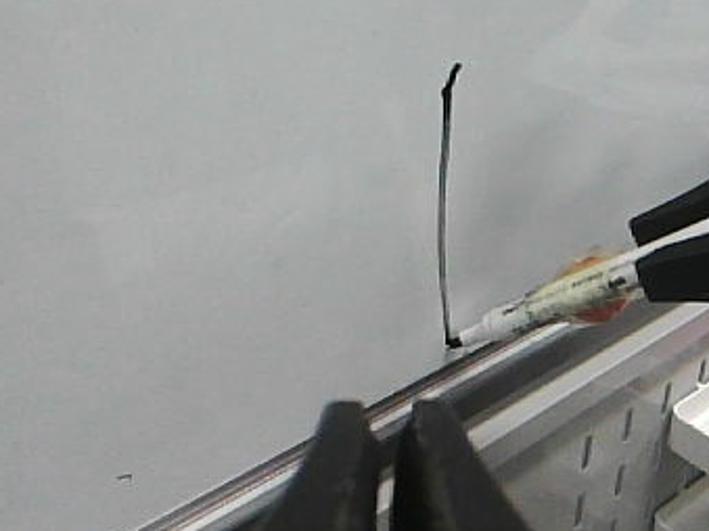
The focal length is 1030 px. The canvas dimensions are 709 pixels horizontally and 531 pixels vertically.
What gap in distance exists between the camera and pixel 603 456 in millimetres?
608

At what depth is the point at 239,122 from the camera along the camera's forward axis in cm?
33.4

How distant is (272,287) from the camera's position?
0.37 m

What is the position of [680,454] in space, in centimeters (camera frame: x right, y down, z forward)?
(20.3, 11.7, 64.9)

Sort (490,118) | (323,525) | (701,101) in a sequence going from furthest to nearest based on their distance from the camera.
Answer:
1. (701,101)
2. (490,118)
3. (323,525)

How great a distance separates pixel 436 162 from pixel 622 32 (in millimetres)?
122

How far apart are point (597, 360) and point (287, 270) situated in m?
0.24

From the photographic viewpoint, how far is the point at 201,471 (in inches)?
15.05

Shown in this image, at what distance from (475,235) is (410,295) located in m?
0.04

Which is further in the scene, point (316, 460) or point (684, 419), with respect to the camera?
point (684, 419)

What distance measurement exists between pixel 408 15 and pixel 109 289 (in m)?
0.14

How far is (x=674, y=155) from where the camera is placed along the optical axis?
0.53m

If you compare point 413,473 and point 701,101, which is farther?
point 701,101

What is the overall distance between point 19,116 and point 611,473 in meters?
0.45

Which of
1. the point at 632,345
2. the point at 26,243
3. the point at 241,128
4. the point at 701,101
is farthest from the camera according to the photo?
the point at 632,345

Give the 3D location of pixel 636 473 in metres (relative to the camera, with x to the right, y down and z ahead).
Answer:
(0.175, 0.128, 0.647)

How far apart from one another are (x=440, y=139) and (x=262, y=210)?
0.09 meters

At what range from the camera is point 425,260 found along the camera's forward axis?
424mm

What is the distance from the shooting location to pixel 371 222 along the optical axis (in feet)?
1.29

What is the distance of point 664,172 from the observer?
530 millimetres

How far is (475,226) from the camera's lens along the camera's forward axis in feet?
1.44

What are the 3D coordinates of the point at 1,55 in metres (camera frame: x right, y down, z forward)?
(-0.094, -0.056, 0.274)

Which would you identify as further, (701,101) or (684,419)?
(684,419)
